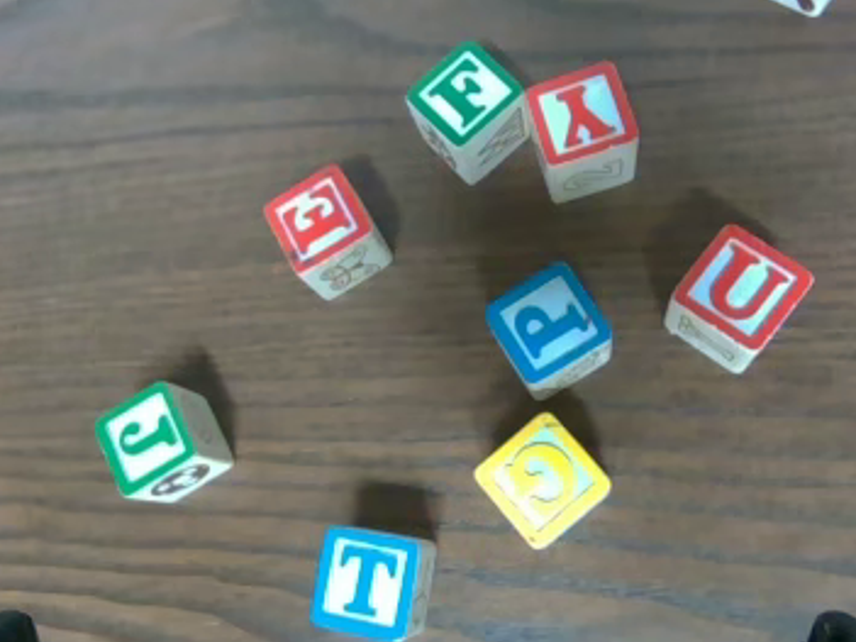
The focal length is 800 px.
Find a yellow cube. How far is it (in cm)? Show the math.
Pixel: (545, 484)
Edges: (509, 442), (576, 520)
Apparent size = √((576 - 509)² + (520 - 442)²) = 103 px
True size ≈ 3.0 cm
Distance = focal length × true size / apparent size = 800 × 3.0 / 103 = 23.3 cm
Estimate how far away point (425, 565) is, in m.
0.25
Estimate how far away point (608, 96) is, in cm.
25.2
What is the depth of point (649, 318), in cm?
26.6
